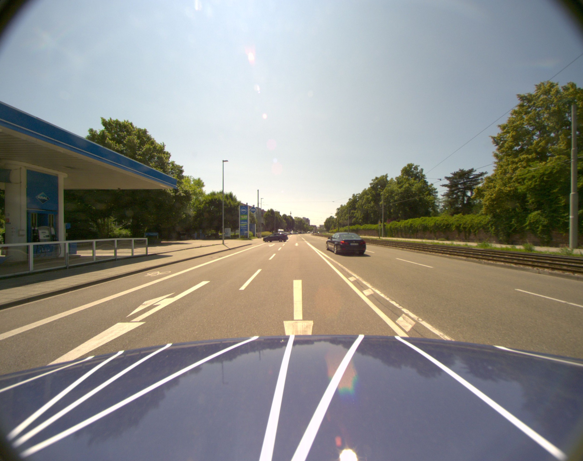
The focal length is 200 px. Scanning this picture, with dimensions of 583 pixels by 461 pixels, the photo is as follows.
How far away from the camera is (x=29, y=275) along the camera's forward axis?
689cm

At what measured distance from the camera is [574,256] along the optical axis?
1135 centimetres

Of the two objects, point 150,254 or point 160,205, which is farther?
point 160,205

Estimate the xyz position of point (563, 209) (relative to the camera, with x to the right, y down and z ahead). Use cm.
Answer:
(2099, -181, 1586)

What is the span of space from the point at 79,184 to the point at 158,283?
40.1 feet

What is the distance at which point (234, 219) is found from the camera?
1798 inches

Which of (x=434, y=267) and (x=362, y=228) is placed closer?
(x=434, y=267)

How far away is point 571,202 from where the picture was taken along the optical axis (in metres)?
15.0

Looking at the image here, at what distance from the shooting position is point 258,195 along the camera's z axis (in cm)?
4613

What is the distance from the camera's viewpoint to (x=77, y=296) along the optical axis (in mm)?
5759

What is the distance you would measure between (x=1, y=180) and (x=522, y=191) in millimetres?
34165

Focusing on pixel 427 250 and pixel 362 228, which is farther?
pixel 362 228

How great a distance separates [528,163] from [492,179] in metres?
4.04

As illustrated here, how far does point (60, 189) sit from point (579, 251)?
31207 mm

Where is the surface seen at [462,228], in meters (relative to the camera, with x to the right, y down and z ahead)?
(20.93, -0.54, 25.18)

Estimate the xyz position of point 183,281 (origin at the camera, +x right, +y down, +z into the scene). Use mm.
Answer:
(-3872, 1728, 7262)

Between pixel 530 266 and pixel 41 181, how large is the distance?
76.0 feet

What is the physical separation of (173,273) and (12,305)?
4.27 meters

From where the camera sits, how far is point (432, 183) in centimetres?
5095

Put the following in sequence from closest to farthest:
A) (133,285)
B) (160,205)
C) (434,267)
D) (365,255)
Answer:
(133,285) < (434,267) < (365,255) < (160,205)

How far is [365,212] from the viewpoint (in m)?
66.0

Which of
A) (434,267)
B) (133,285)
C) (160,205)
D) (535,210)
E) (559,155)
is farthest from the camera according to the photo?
(160,205)

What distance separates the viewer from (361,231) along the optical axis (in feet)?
205
